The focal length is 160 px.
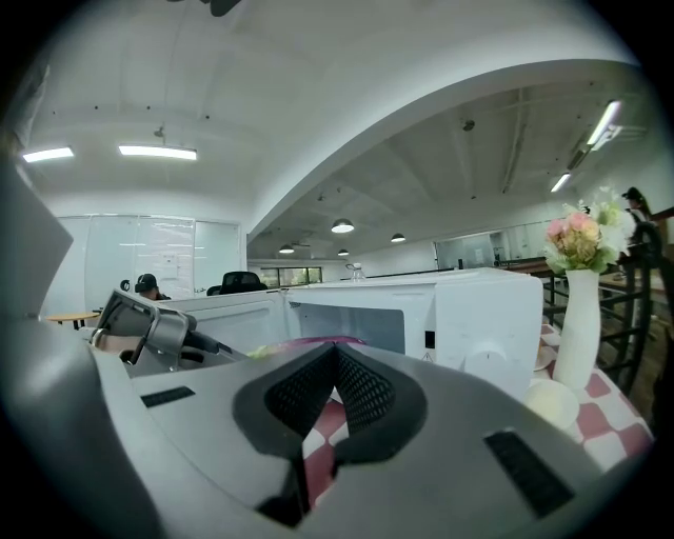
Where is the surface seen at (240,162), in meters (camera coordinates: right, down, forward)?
(-1.832, -1.981, 2.386)

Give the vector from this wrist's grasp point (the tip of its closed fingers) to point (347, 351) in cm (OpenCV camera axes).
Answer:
(1.2, -0.1, -1.4)

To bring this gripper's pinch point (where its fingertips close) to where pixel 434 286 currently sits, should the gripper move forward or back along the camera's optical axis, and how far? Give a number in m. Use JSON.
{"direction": "forward", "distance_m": 0.055}

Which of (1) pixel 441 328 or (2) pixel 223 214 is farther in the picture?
(2) pixel 223 214

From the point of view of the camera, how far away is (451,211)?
4075 millimetres

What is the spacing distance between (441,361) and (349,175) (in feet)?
11.906

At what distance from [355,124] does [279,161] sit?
1.467 m

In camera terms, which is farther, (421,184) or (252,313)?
(421,184)

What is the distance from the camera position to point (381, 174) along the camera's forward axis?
3057mm

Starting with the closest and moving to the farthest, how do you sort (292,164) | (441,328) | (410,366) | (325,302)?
1. (410,366)
2. (441,328)
3. (325,302)
4. (292,164)

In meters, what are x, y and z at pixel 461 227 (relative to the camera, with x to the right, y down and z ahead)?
(3.712, -1.205, 4.000)

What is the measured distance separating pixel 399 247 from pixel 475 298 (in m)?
5.755

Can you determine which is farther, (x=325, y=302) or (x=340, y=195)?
(x=340, y=195)

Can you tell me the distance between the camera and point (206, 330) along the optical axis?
23.8cm

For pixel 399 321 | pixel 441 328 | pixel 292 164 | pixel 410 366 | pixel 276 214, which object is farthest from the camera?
pixel 276 214

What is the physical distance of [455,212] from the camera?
4.005m

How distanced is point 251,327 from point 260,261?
209.95 inches

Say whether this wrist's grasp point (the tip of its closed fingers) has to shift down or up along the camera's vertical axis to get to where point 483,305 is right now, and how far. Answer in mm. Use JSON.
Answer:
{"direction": "up", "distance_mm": 22}

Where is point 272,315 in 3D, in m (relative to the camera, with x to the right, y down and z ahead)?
(-0.153, 0.110, 0.345)

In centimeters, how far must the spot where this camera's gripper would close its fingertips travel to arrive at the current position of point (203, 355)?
12.5

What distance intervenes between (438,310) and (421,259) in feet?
18.333

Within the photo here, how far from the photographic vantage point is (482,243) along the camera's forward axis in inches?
152.26

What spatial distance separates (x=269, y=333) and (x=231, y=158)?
3.417 m

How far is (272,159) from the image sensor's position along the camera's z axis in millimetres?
2211

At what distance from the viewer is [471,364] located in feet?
0.336

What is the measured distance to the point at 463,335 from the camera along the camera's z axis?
0.112 metres

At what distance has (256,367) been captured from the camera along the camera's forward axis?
0.067 m
